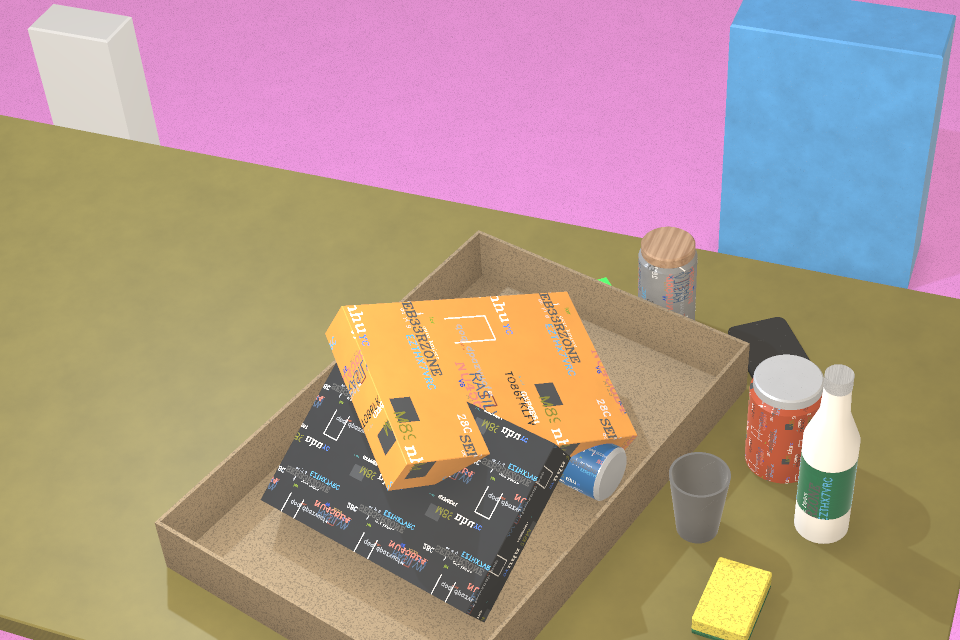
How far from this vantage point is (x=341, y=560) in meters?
1.864

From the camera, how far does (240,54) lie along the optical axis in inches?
165.26

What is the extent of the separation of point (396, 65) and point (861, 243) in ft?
4.331

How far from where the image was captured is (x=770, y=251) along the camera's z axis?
3466 millimetres

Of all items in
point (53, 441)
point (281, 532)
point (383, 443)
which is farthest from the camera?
point (53, 441)

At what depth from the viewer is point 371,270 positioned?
224.1 centimetres

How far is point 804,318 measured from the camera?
6.968ft

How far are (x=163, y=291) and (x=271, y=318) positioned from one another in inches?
6.44

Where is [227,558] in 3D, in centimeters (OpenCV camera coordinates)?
(-28.3, 26.8, 187.6)

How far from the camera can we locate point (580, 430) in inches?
73.61

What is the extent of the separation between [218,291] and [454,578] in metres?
0.646

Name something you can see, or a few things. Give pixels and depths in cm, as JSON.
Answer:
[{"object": "sponge", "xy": [731, 601], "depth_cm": 176.4}]

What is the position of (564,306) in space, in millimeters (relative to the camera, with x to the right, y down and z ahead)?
(100, -16, 1981)

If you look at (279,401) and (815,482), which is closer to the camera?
(815,482)

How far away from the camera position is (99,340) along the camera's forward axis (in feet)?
7.105

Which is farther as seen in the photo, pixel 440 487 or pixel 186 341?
pixel 186 341

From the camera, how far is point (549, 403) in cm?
187.5

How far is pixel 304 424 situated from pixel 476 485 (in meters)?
0.227
